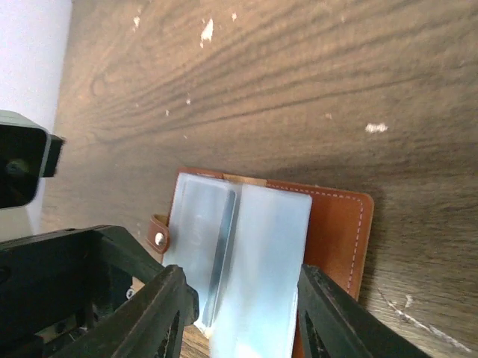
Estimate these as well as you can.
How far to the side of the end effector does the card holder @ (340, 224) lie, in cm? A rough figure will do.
4 to the right
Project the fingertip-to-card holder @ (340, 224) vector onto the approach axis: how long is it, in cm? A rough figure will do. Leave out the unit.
4
